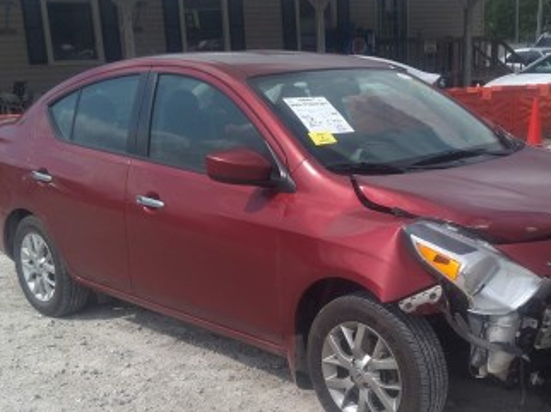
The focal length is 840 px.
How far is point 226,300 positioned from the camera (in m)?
4.17

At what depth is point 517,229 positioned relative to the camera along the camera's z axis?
128 inches

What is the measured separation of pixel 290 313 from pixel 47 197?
2.10m

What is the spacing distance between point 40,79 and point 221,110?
13.2 metres

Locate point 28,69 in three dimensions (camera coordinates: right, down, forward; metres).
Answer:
(-4.60, -2.54, 16.61)

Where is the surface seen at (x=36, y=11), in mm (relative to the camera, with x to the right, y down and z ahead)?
(-4405, -3600, 16559)

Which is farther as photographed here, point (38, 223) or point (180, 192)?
point (38, 223)

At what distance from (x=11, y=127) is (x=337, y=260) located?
125 inches

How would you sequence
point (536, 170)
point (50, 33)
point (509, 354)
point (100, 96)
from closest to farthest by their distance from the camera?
point (509, 354), point (536, 170), point (100, 96), point (50, 33)

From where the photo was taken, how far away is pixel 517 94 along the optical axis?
1231 centimetres

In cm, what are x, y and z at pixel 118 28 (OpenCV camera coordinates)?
(-304, -347, 1729)

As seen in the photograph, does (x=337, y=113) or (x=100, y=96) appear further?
(x=100, y=96)

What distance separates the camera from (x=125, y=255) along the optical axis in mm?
4742

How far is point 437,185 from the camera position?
12.1 feet

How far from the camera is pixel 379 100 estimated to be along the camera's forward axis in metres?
4.51

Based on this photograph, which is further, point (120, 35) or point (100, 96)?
point (120, 35)

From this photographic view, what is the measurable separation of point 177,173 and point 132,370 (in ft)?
3.69

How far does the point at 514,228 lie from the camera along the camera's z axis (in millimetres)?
3265

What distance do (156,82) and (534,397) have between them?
8.57 feet

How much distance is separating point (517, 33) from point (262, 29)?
98.9ft

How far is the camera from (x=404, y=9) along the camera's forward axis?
2090cm

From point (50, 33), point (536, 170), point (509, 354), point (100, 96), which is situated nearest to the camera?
point (509, 354)

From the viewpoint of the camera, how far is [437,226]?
333 centimetres
